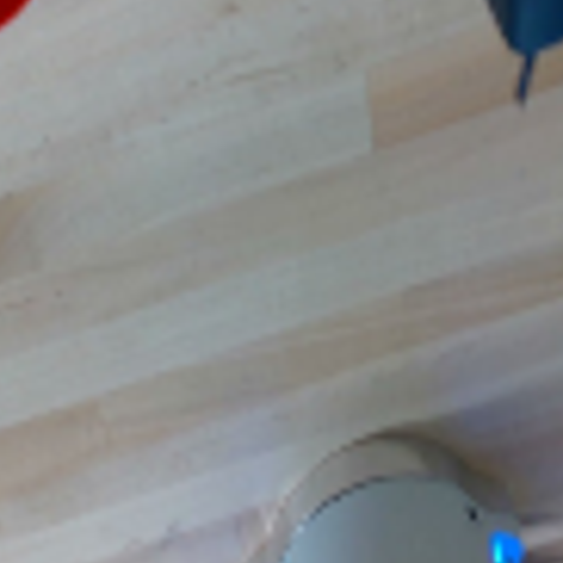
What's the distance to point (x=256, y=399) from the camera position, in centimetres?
44.1 cm.

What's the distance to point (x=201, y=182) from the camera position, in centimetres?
35.8 cm.

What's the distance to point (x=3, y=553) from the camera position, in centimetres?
49.1 cm.

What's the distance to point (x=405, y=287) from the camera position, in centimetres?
40.8 cm.

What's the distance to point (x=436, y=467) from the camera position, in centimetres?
46.3 cm.

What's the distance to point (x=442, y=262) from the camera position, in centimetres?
40.1 cm.

